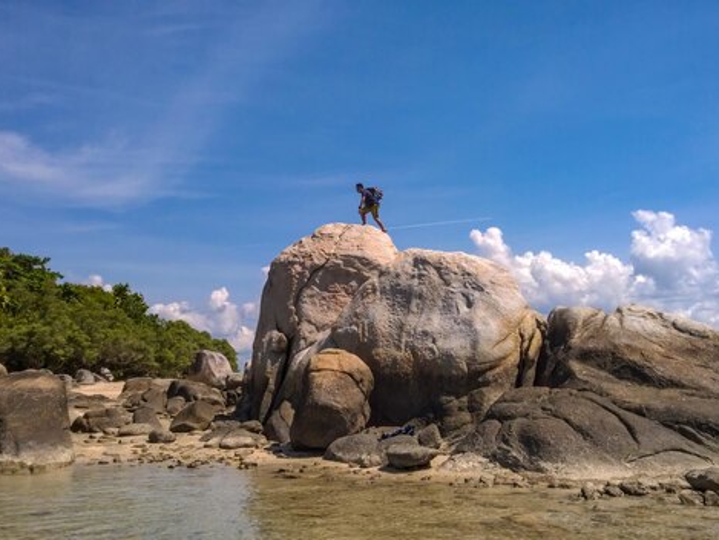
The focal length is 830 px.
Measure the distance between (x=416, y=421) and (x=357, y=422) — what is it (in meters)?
1.23

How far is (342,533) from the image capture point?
32.2 ft

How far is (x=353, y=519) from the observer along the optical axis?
416 inches

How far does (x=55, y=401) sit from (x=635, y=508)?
433 inches

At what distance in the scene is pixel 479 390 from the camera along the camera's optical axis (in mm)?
16854

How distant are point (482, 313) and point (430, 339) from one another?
1.24m

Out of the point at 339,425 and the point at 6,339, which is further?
the point at 6,339

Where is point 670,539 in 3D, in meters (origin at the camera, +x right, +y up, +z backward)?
(3.43, -2.96, -9.07)

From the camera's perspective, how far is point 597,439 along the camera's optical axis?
13.6 metres

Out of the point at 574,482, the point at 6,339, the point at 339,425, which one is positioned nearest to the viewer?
the point at 574,482

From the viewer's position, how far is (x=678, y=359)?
1590 centimetres

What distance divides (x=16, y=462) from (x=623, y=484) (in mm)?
10534

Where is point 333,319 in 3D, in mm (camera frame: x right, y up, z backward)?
(-650, -1250, -20778)

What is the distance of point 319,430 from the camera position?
1640 cm

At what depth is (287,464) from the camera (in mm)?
15562

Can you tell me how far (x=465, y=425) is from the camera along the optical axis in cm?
1631

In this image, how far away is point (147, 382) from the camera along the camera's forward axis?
107 ft

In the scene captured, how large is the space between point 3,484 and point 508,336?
9.95 meters

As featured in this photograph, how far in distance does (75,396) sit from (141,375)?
20.8 m

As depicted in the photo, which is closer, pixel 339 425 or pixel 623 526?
pixel 623 526

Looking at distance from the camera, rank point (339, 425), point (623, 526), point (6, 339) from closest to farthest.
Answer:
point (623, 526), point (339, 425), point (6, 339)

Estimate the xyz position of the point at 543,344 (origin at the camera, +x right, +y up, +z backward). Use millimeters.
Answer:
(4037, -1633, -18126)
